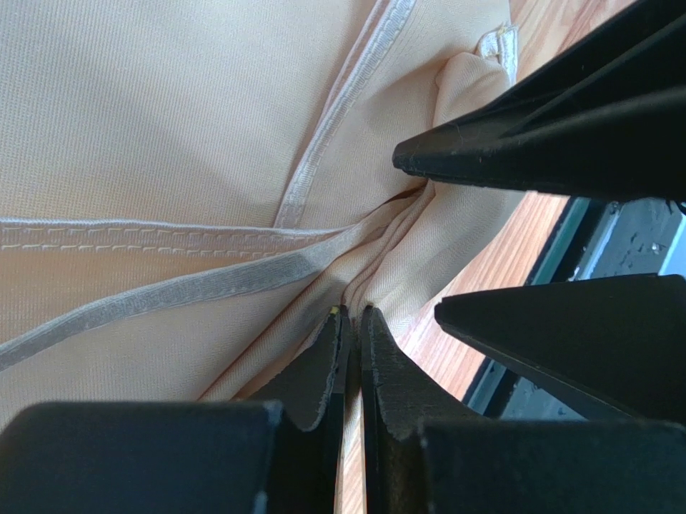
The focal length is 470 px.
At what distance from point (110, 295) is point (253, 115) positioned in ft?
0.188

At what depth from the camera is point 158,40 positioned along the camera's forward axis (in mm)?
105

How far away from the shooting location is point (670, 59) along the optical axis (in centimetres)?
9.1

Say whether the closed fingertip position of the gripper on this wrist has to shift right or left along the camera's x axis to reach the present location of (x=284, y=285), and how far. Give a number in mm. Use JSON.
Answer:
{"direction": "left", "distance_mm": 21}

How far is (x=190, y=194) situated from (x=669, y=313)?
0.432 feet

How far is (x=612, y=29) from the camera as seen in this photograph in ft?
0.358

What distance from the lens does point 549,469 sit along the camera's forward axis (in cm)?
3.0

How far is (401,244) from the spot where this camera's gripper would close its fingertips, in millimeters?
29

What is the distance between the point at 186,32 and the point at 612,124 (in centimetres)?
9.3

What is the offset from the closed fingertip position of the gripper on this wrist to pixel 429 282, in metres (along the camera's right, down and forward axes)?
(0.025, -0.012, 0.007)

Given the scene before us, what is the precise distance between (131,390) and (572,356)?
115 mm

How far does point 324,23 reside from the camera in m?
0.130

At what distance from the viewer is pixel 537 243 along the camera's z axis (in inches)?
9.06

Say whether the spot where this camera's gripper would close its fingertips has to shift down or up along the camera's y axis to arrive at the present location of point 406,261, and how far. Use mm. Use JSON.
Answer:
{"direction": "up", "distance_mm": 19}

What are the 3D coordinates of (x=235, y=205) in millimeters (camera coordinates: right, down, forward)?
(-29, -14, 125)

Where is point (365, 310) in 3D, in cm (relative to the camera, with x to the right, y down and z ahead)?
(0.7, 1.6, 13.9)

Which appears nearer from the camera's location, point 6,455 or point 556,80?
point 6,455

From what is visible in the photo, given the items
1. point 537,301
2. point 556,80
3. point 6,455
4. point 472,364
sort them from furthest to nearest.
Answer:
point 472,364 → point 537,301 → point 556,80 → point 6,455

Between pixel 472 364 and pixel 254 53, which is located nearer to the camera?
pixel 254 53

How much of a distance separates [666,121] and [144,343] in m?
0.118

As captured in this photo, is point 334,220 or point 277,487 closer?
point 277,487

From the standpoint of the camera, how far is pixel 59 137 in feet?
0.322

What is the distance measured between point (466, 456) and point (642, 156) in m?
0.066

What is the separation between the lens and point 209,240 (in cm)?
12.2

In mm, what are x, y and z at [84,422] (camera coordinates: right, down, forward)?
(-18, 12, 33)

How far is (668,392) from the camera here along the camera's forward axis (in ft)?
0.345

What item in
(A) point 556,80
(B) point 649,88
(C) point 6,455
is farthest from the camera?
(A) point 556,80
